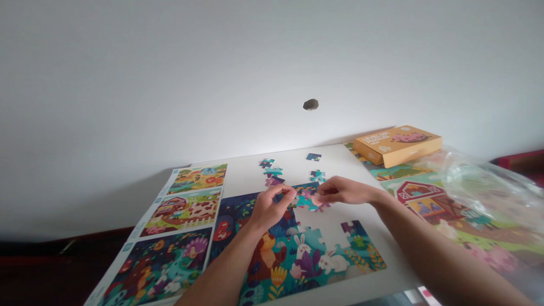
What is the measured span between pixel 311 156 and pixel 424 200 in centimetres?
32.3

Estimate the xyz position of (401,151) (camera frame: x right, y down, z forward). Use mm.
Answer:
(371, -4, 326)

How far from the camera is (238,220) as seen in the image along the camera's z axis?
327 mm

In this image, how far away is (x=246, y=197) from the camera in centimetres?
37.0

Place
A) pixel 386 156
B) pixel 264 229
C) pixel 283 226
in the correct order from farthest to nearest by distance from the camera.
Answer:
1. pixel 386 156
2. pixel 283 226
3. pixel 264 229

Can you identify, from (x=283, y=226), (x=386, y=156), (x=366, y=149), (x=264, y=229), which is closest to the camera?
(x=264, y=229)

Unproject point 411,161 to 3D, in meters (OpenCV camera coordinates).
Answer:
(0.428, 0.037, 0.344)

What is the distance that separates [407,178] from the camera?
31.5 cm

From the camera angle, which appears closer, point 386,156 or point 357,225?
point 357,225

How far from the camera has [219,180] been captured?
1.447 ft

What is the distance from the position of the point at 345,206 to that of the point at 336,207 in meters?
0.023

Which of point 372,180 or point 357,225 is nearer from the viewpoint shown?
point 357,225

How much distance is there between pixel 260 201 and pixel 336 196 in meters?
0.147

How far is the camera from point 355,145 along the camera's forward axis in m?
0.419

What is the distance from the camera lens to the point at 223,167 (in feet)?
1.583

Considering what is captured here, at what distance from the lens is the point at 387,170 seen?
13.66 inches

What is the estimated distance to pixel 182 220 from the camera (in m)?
0.354

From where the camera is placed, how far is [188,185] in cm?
44.5

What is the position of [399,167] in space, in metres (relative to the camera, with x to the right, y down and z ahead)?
(0.384, 0.060, 0.344)

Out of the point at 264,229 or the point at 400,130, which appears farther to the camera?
the point at 400,130

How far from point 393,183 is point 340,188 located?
20.2 centimetres

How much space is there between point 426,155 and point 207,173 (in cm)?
69.9

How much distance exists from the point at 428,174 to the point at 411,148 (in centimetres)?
10.6
